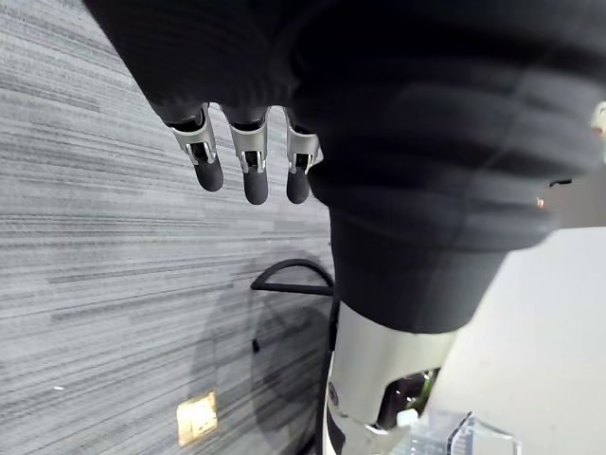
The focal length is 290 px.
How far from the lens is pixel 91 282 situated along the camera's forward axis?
1.824 ft

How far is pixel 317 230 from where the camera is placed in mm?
1157

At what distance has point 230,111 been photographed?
115mm

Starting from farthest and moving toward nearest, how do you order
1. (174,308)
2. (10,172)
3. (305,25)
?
(174,308) > (10,172) > (305,25)

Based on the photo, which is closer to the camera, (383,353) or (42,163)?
(383,353)

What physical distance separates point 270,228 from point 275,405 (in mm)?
591

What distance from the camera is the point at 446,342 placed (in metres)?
0.07

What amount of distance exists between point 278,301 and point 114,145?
637 mm

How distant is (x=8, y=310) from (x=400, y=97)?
676mm

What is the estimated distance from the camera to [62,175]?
51.8 cm

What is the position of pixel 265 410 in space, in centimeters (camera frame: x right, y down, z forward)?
(-14.4, 56.1, 92.8)

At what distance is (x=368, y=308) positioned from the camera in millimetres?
69

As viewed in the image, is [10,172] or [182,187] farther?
[182,187]

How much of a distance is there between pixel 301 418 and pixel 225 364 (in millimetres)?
470

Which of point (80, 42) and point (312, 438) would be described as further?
point (312, 438)

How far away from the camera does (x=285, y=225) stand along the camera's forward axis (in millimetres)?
998

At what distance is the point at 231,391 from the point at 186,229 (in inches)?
18.86

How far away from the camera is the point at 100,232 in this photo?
1.860 feet

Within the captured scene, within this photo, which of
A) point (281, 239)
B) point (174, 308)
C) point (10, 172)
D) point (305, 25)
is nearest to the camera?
point (305, 25)

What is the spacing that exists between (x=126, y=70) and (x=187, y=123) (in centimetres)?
65.0

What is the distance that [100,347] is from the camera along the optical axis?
0.57m

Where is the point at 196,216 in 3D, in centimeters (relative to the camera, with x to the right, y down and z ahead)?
(-29.0, -5.4, 72.7)

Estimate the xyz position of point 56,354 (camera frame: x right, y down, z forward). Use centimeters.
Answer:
(-46.0, 21.0, 51.6)
